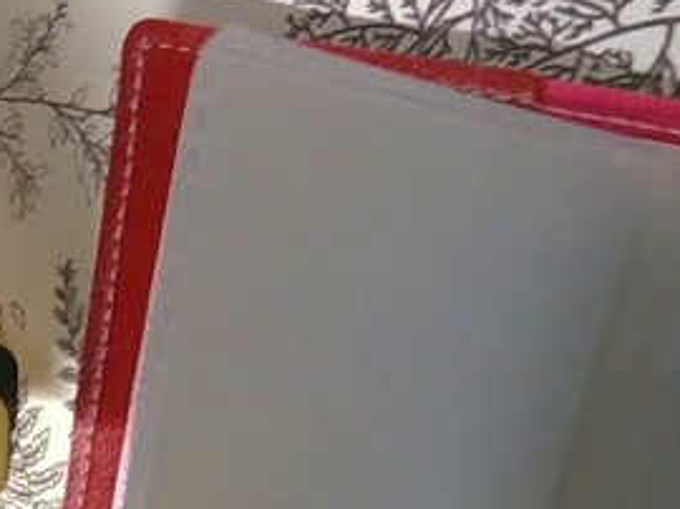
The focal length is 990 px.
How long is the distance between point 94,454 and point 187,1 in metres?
0.07

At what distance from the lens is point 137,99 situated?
5.48 inches

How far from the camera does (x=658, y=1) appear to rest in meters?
0.10

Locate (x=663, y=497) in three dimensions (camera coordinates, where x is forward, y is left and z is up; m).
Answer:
(0.102, -0.033, -0.025)

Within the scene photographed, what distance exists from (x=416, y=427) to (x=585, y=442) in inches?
0.92

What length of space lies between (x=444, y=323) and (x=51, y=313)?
0.285ft

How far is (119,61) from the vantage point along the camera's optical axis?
0.14m

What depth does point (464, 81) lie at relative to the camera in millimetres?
115

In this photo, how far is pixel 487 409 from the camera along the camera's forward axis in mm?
97

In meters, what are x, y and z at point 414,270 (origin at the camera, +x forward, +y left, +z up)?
(0.088, -0.006, -0.002)

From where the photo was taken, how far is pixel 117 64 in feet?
0.49

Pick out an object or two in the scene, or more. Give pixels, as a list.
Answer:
- clear leaf (431, 396)

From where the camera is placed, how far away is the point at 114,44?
149mm

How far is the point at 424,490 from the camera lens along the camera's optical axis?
9.3 centimetres
